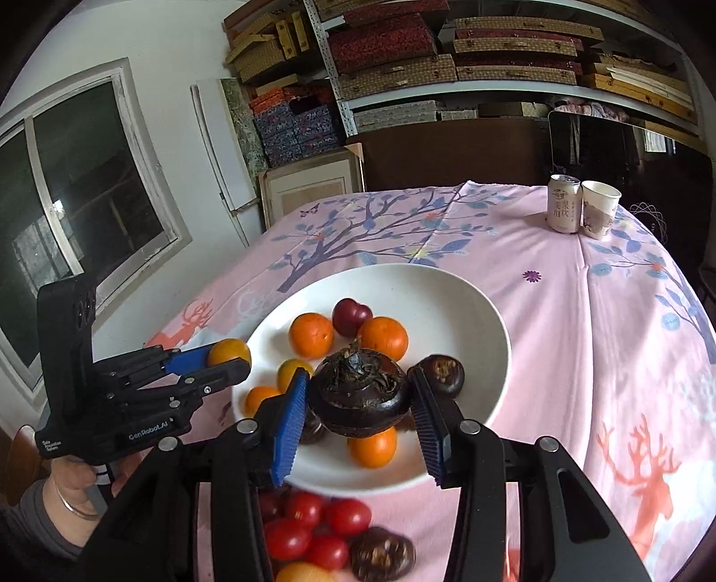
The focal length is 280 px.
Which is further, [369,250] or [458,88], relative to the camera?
[458,88]

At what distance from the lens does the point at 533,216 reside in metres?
0.42

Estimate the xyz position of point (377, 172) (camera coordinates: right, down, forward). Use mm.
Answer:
(81, -630, 1206)

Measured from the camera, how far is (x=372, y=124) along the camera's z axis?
3.678 ft

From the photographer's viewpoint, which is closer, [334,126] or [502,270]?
[502,270]

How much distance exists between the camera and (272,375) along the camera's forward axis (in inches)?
10.71

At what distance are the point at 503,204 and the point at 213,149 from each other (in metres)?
1.45

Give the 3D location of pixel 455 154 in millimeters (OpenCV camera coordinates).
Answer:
(410, -650, 1010)

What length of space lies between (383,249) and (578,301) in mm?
307

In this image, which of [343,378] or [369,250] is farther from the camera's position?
[369,250]

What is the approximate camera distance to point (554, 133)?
27.59 inches

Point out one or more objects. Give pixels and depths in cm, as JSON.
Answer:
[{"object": "bench", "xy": [582, 336], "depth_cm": 21.1}, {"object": "chestnut", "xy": [360, 399], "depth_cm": 10.2}]

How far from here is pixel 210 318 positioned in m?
0.41

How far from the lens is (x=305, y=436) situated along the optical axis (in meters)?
0.20

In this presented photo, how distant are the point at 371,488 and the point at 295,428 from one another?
0.300 ft

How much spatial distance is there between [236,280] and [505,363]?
1.525ft

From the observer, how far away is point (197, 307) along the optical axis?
1.451 ft

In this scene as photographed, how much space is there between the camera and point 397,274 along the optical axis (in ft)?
1.06
